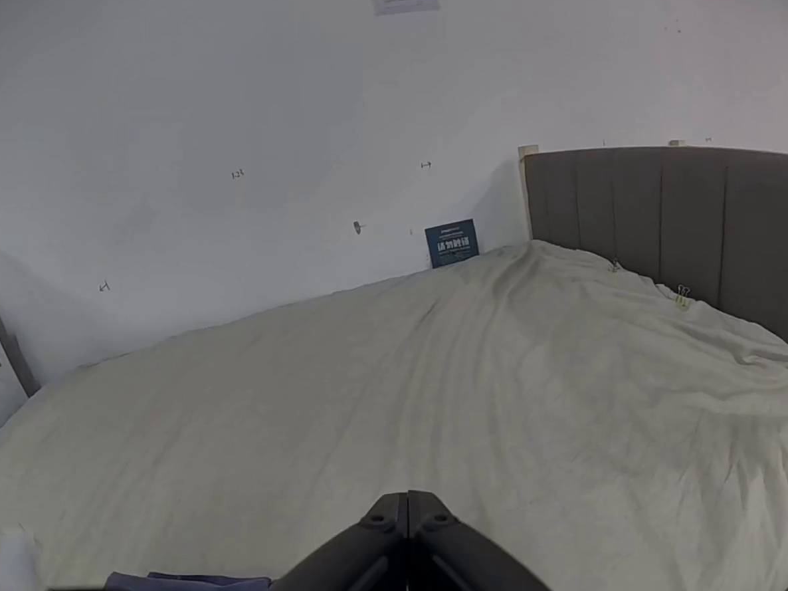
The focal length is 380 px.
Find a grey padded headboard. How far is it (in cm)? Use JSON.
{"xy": [713, 229], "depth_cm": 47.2}
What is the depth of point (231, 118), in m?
1.01
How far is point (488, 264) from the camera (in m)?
1.06
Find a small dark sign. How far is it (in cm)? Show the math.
Location: (452, 243)
Endpoints: (428, 248), (476, 238)
Apparent span = sqrt((476 - 428)**2 + (248 - 238)**2) = 49 px
Physical span ~ 17.6 cm
Depth = focal length * physical span / apparent span = 380 * 17.6 / 49 = 136.5 cm
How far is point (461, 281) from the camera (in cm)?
95.9
